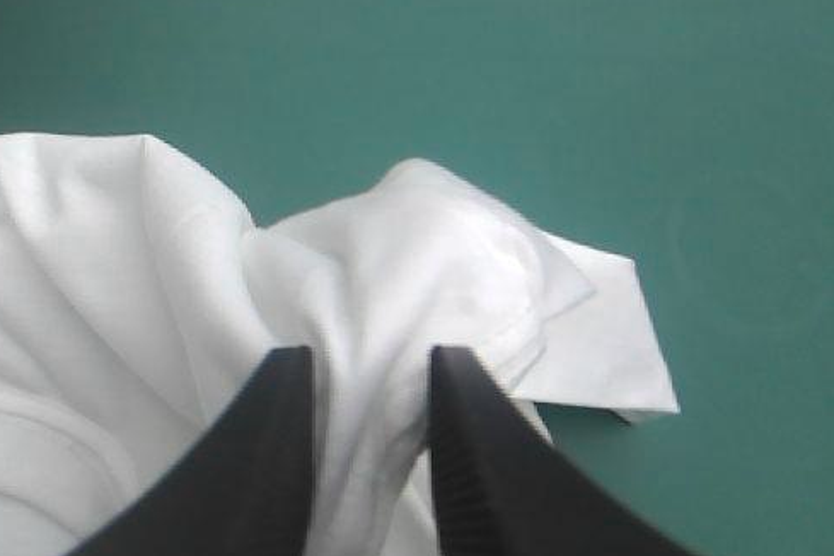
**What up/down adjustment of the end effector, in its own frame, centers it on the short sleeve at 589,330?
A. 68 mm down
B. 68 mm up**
A

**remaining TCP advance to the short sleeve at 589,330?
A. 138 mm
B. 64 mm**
A

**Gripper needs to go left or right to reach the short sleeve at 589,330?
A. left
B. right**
B

